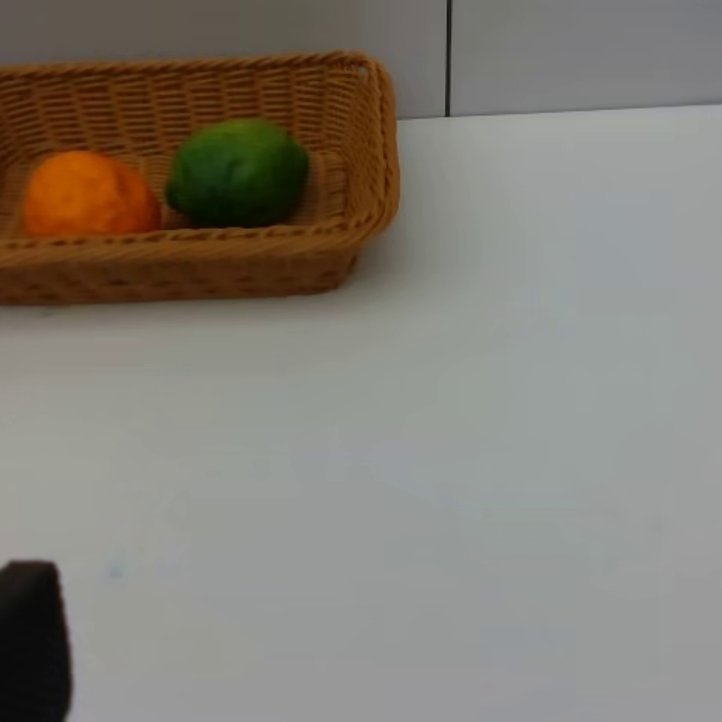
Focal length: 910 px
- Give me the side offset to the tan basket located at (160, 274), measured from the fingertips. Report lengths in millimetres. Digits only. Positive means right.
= -119
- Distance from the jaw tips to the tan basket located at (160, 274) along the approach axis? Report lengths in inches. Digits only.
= 16.0
